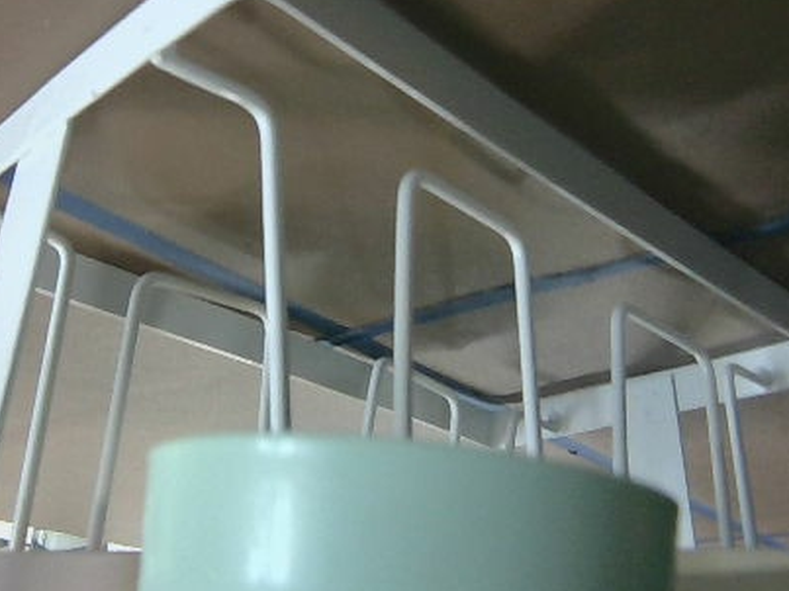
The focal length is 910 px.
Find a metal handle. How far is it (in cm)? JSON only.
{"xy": [417, 181], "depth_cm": 18.7}
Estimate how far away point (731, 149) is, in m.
0.193
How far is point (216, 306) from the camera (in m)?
0.274
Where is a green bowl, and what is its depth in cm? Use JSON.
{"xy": [296, 548], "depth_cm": 9.9}
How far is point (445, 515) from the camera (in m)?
0.098
